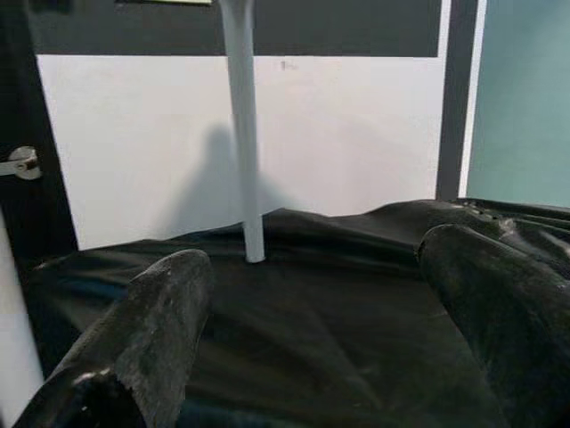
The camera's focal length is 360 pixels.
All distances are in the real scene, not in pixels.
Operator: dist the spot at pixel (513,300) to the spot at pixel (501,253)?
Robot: Roughly 1.3 cm
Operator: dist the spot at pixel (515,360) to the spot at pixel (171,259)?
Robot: Roughly 7.5 cm
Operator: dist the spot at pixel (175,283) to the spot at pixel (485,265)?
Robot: Roughly 6.6 cm
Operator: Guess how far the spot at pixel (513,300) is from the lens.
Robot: Roughly 6.7 cm
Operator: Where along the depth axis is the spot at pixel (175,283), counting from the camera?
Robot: Roughly 7.7 cm
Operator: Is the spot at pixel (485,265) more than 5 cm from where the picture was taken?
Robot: Yes
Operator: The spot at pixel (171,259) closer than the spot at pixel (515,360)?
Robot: No
